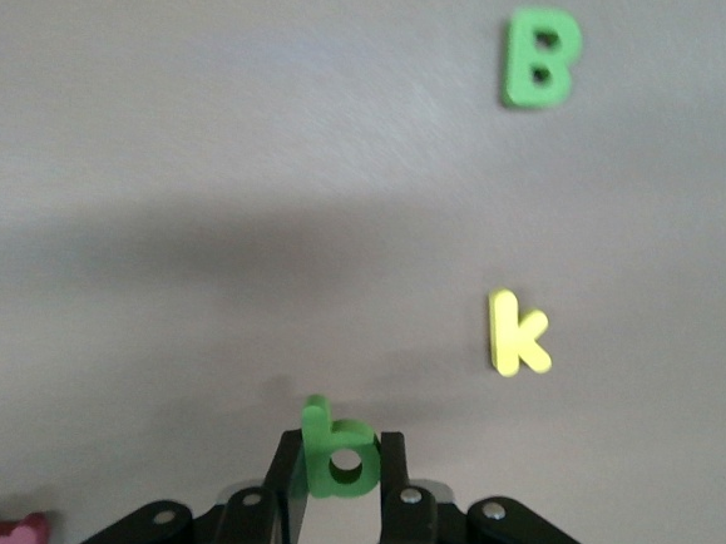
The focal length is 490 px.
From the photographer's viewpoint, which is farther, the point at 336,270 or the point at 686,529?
the point at 686,529

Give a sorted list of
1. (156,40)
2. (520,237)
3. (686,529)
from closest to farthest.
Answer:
(156,40) < (520,237) < (686,529)

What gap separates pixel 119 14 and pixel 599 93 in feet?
0.553

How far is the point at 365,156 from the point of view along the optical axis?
17.4 cm

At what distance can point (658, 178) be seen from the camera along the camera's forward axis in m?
0.185

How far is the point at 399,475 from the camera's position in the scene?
12.8 centimetres

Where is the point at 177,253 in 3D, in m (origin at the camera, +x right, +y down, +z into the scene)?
(-0.066, -0.006, 0.175)

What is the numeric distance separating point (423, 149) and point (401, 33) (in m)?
0.040

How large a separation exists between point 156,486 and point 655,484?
0.214 metres

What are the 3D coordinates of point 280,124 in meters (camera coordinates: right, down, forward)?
(-0.029, -0.051, 0.170)

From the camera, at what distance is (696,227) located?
190mm

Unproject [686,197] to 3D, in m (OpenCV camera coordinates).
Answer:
(0.127, -0.029, 0.187)

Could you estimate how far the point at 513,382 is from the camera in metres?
0.196

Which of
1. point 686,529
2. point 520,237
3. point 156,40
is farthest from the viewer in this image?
point 686,529

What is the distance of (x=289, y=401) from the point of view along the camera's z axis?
189mm

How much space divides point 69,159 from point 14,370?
8.0 centimetres

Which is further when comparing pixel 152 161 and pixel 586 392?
pixel 586 392

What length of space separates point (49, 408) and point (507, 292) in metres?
0.177

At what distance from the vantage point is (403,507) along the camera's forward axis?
0.366ft

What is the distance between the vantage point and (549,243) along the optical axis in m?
0.186

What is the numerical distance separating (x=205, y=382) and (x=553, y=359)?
0.454 feet

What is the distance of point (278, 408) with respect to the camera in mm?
189
